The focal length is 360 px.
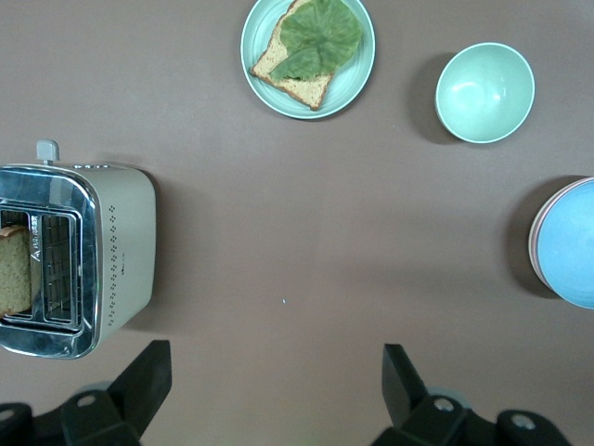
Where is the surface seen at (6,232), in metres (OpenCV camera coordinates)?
(-0.354, 0.007, 0.430)

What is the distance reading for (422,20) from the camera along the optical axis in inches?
21.01

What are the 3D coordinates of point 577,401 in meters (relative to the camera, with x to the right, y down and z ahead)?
(0.482, 0.303, 0.621)

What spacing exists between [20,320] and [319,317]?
428 millimetres

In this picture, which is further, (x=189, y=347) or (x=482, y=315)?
(x=189, y=347)

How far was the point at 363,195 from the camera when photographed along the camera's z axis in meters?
0.582

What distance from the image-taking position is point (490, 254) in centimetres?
58.7

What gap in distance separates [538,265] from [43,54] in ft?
2.783

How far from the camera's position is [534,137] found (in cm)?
55.3

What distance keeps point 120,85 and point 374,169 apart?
429mm

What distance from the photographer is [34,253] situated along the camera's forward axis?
44.3cm

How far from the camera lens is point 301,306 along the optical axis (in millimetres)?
620

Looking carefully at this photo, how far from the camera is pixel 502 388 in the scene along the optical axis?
62.6cm

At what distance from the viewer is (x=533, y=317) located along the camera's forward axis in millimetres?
601

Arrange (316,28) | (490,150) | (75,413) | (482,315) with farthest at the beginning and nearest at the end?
1. (482,315)
2. (490,150)
3. (316,28)
4. (75,413)

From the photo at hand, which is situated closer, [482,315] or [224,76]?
[224,76]

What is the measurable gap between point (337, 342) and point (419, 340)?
141mm

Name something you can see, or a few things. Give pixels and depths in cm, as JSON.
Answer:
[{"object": "blue plate", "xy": [575, 243], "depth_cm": 55.2}]
